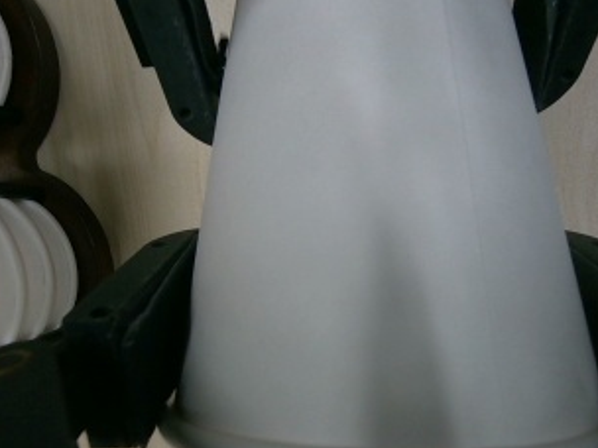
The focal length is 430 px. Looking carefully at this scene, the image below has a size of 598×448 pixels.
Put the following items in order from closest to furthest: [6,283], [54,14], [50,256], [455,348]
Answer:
[455,348] < [6,283] < [50,256] < [54,14]

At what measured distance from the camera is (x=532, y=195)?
0.212 feet

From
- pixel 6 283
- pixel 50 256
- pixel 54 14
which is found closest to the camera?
pixel 6 283

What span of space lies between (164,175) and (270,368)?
0.161 meters

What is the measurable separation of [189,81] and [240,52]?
0.030 m

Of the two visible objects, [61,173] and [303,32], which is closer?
[303,32]

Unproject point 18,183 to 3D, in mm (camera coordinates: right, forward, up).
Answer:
(-123, 199, 18)

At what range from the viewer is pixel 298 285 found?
61 millimetres

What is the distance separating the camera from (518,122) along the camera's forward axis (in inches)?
2.62

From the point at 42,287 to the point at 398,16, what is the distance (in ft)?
0.584

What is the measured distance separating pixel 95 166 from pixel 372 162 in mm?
188

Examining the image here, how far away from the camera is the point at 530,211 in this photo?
63mm

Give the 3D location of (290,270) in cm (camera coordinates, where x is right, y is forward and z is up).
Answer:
(-0.1, 6.2, -0.7)

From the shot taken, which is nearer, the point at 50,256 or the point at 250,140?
the point at 250,140

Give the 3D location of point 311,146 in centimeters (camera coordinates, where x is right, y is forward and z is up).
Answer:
(0.2, 6.3, 1.1)

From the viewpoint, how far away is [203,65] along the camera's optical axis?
4.20 inches

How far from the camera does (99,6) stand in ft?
0.679

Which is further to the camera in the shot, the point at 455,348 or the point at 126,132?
the point at 126,132

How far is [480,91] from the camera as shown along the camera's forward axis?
0.211ft

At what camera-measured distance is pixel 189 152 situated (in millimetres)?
201

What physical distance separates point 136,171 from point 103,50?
6.0 cm

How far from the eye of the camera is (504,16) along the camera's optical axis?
0.074m

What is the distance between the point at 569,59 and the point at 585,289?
0.061 meters
